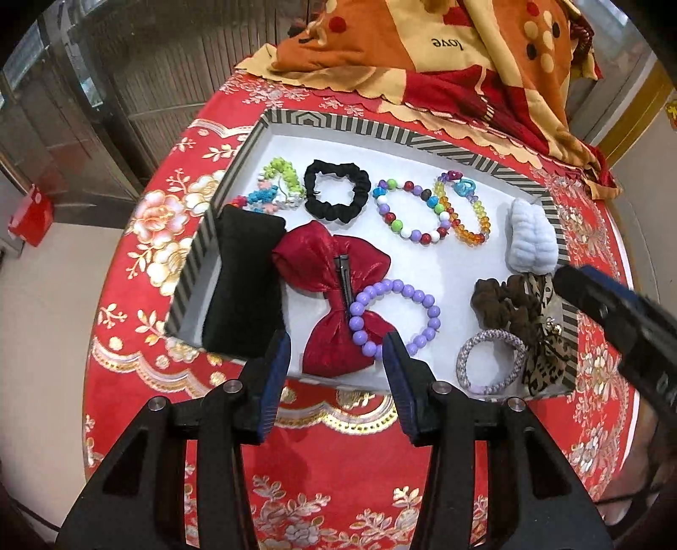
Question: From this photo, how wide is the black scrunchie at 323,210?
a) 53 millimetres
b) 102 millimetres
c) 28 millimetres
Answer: a) 53 millimetres

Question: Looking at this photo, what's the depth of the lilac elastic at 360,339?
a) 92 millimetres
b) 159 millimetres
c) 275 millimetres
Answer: b) 159 millimetres

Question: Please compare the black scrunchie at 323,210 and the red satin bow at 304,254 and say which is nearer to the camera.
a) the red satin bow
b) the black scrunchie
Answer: a) the red satin bow

